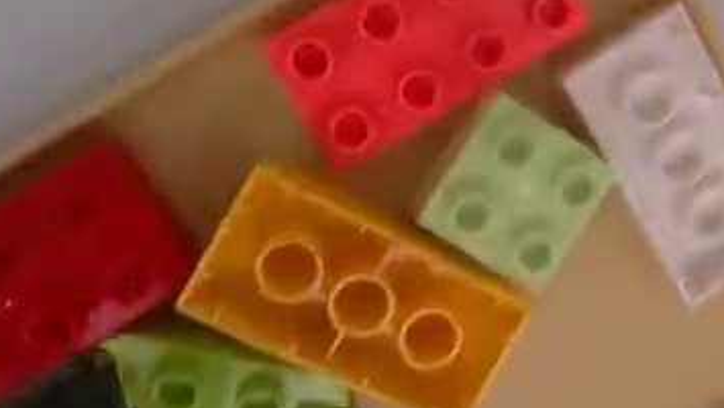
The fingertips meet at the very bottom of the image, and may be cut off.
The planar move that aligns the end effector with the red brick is 12mm to the left and 12mm up.
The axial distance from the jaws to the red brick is 87mm.
